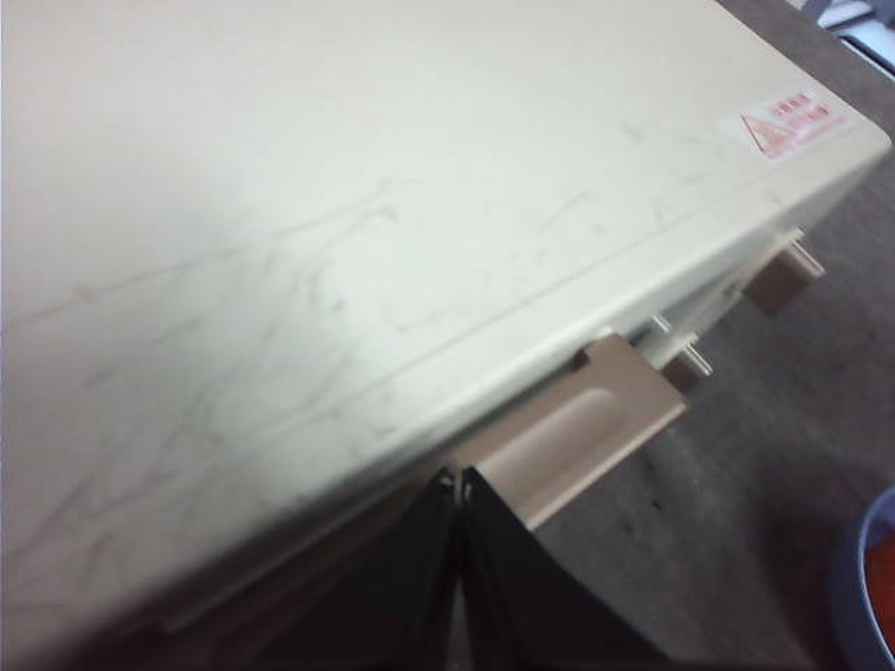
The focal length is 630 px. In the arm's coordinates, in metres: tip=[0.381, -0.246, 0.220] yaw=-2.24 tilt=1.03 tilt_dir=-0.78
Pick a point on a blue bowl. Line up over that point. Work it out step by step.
Blue bowl: pixel (859, 635)
Where the gripper would land: (457, 464)
Offset right in the image ≈ 0.222 m
Offset up in the image ≈ 0.011 m (as if seen from straight overhead; perspective puts the point's pixel below the landing spot)
Image right, in the arm's axes = (cos(yaw), sin(yaw)) = (cos(-2.24), sin(-2.24)) = (-0.620, -0.784)
Image up, in the arm's axes = (-sin(yaw), cos(yaw)) = (0.784, -0.620)
Move = offset right × image right + offset up × image up = 0.222 × (-0.620, -0.784) + 0.011 × (0.784, -0.620) = (-0.129, -0.181) m
New position = tip + move = (0.381, -0.246) + (-0.129, -0.181) = (0.252, -0.427) m
Length of the move = √((-0.129)² + (-0.181)²) = 0.222 m
Already lined up (within 0.02 m)? 0.222 ≥ 0.02, so no
